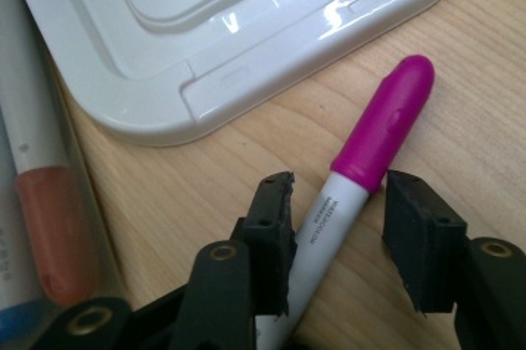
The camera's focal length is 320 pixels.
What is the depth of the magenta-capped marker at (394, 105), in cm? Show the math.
Physical span ≈ 3.9 cm
Edge pixels: (352, 180), (423, 56)
Span in pixels = √((423 − 352)² + (180 − 56)²) = 143 px
Distance from the camera = focal length × physical span / span in pixels = 320 × 3.9 / 143 = 8.7 cm
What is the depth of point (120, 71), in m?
0.122
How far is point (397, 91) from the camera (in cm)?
8.6
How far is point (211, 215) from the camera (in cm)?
11.9
